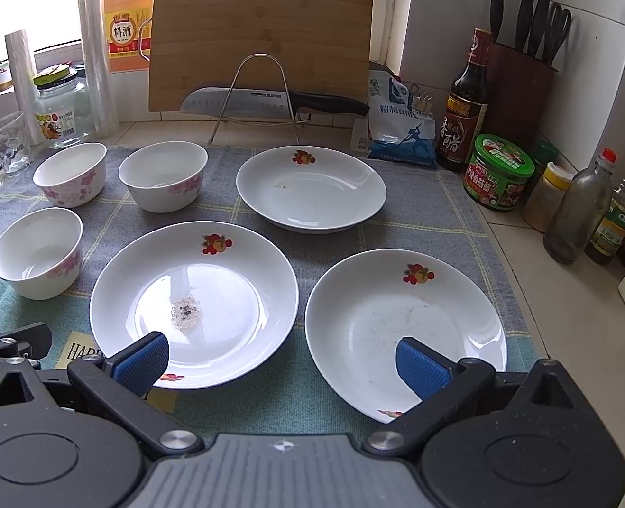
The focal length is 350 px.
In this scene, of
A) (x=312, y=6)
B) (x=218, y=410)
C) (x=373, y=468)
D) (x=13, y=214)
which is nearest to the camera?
(x=373, y=468)

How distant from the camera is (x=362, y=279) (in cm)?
33.0

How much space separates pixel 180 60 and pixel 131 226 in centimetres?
28.7

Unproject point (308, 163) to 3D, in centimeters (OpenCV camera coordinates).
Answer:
(-0.5, -12.6, 48.1)

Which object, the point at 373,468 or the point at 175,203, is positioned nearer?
the point at 373,468

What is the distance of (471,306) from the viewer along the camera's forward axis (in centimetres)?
31.3

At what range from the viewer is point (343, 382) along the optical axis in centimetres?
25.5

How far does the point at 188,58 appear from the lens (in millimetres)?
468

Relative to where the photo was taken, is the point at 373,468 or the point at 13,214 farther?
the point at 13,214

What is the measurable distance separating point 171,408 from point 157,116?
0.553m

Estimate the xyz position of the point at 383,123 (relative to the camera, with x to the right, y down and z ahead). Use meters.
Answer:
(0.115, -0.206, 0.527)

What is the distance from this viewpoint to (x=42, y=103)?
1.443 ft

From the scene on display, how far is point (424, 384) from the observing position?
10.8cm

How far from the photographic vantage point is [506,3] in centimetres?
43.2

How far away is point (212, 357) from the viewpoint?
0.874ft

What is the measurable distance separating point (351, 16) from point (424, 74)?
0.171 meters

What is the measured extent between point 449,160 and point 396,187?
0.135 m

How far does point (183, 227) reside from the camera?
1.108 feet

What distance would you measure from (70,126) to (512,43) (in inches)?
31.40

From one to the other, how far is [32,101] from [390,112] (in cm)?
64.3

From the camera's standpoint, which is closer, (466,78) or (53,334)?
(53,334)

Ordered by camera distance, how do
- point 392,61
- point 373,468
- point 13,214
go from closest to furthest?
point 373,468 < point 13,214 < point 392,61

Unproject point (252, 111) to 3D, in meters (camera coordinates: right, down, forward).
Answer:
(-0.091, -0.223, 0.514)
